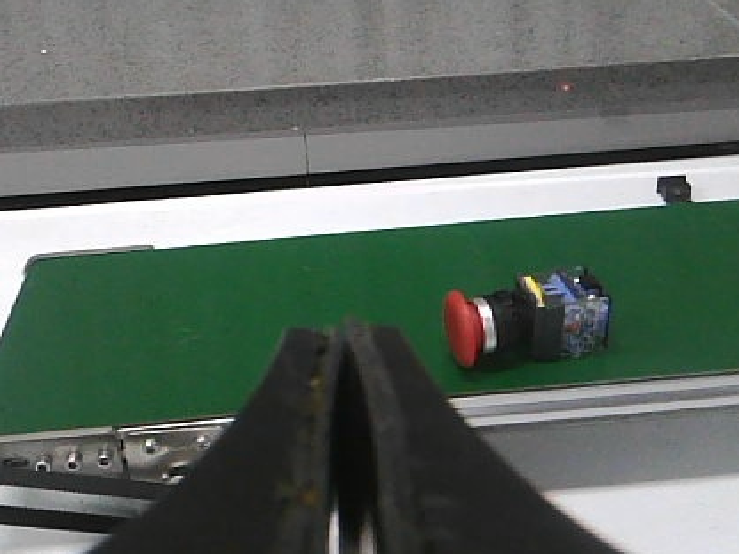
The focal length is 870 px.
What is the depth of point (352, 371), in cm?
10.8
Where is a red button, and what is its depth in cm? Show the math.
Pixel: (459, 313)
Opposite edges: (454, 290), (473, 364)
Apparent size = sqrt((473 - 454)^2 + (364 - 290)^2) = 76 px
Physical size ≈ 3.8 cm
Distance = focal length * physical size / apparent size = 870 * 3.8 / 76 = 43.5 cm
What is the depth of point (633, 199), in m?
0.69
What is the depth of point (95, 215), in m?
0.72
